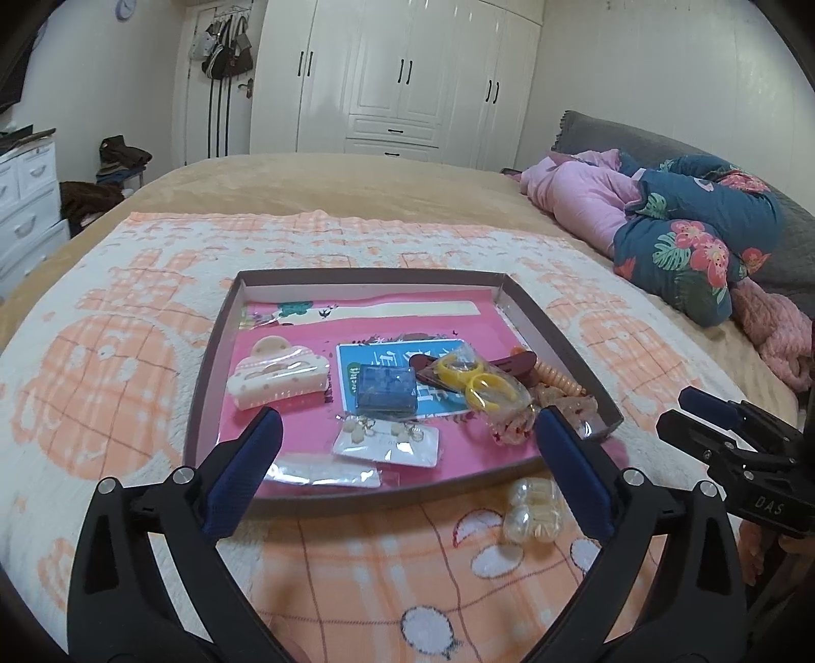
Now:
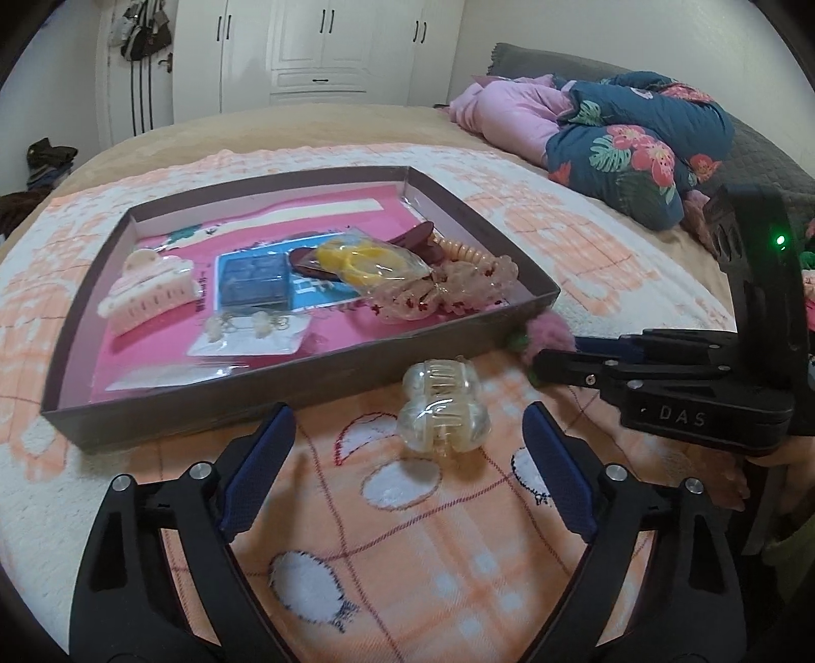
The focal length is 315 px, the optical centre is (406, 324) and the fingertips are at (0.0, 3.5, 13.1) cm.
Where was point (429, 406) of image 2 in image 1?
[529, 513]
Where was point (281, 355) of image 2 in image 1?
[423, 467]
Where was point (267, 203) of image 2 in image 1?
[377, 293]
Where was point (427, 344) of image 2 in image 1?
[530, 467]
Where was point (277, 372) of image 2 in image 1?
[427, 488]
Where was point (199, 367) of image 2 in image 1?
[346, 467]
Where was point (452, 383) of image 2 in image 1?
[545, 496]
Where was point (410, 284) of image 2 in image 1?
[519, 413]
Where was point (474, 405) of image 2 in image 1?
[558, 512]
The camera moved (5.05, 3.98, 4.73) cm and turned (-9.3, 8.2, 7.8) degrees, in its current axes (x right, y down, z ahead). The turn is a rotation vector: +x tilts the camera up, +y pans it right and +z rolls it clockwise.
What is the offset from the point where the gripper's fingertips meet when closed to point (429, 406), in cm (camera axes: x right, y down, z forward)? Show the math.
In image 1: (529, 513)
Lens distortion: too large to triangulate
Depth by eye ≈ 11.9 cm
Right of the camera = (x − centre x) × depth / focal length = (429 − 406) × 11.9 / 315 = 0.9 cm
Down from the camera = (y − centre y) × depth / focal length = (406 − 324) × 11.9 / 315 = 3.1 cm
Offset = (right, down, depth) − fingertips = (0.9, 3.1, 11.9) − (0.0, 3.5, 13.1) = (0.9, -0.4, -1.2) cm
Would closing now pinch that exact spot? yes
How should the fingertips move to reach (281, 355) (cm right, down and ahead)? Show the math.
In image 1: (423, 467)
Lens distortion: too large to triangulate
Depth by eye ≈ 13.8 cm
Right of the camera ≈ -5.8 cm
Down from the camera ≈ 1.4 cm
Offset = (right, down, depth) − fingertips = (-5.8, 1.4, 13.8) − (0.0, 3.5, 13.1) = (-5.8, -2.1, 0.7) cm
Would closing now pinch that exact spot? no
